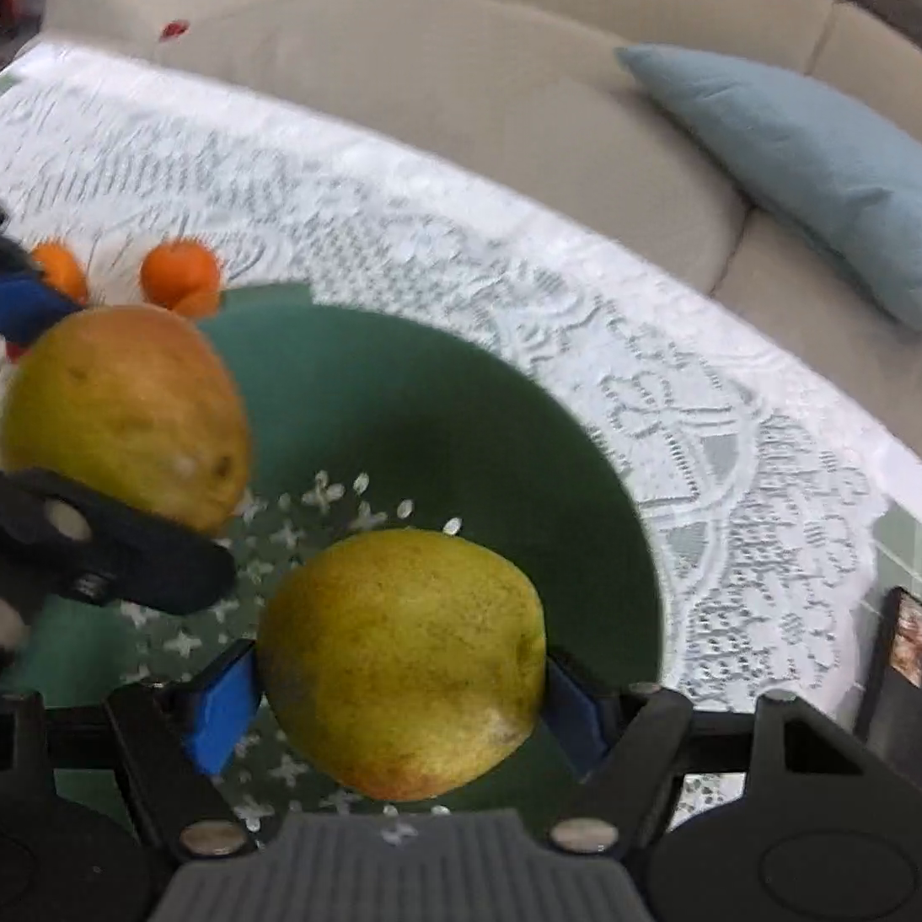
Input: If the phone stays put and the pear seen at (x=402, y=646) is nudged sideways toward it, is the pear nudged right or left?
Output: Right
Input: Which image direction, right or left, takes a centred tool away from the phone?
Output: Left
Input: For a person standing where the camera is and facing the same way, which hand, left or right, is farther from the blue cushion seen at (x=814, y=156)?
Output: Left
